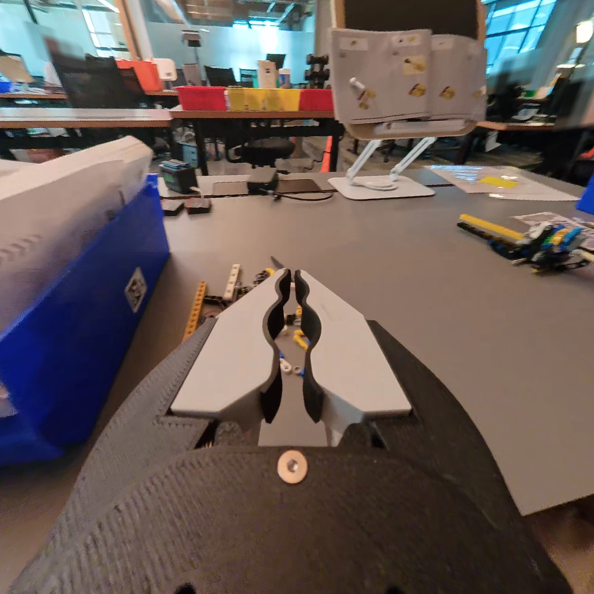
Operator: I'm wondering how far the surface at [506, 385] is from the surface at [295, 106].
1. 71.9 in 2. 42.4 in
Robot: 1
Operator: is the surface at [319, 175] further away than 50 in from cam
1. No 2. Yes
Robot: 1
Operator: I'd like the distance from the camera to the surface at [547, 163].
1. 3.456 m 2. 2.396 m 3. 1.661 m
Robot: 2
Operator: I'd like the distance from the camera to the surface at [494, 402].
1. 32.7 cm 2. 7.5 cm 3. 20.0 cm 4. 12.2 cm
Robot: 3
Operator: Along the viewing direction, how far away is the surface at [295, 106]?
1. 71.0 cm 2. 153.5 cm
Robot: 2
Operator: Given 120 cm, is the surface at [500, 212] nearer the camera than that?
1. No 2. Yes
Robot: 2
